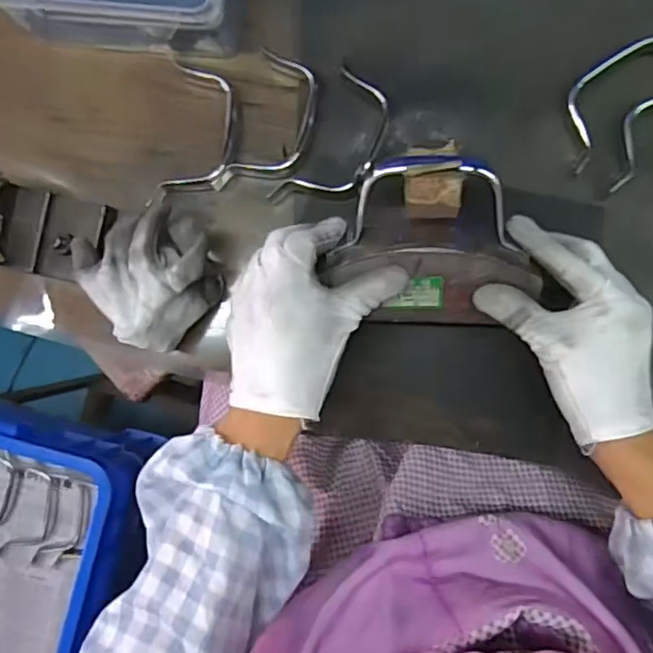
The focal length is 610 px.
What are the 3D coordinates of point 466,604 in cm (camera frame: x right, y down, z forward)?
(8.5, 17.0, 37.1)

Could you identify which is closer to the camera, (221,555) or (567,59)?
(221,555)

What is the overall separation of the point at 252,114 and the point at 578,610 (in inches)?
16.18

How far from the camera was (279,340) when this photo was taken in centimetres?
35.5

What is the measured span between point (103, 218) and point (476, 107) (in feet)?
0.95

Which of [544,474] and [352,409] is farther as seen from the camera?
[544,474]

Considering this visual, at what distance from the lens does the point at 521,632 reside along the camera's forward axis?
0.37 m

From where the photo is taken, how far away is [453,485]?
48.7cm

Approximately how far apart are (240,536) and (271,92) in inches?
12.75

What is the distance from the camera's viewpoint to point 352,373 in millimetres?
430

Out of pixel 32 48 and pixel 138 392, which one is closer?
pixel 32 48

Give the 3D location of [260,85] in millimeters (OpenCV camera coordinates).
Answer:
(-51, -185, 468)

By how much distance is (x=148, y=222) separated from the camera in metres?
0.42

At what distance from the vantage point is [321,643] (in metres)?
0.40

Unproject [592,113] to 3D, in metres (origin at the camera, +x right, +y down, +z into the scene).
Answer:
(0.188, -0.151, 0.430)

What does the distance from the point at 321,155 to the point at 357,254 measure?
4.25 inches

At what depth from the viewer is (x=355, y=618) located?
1.298 ft

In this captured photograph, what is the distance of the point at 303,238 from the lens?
373 millimetres

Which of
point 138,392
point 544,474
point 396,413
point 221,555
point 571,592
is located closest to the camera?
point 221,555

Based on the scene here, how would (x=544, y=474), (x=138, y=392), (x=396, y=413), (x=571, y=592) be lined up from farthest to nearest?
(x=138, y=392) → (x=544, y=474) → (x=396, y=413) → (x=571, y=592)

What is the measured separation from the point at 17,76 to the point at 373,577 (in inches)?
19.30

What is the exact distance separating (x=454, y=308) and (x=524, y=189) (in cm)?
12.6

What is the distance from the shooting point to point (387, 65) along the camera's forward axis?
45.7cm
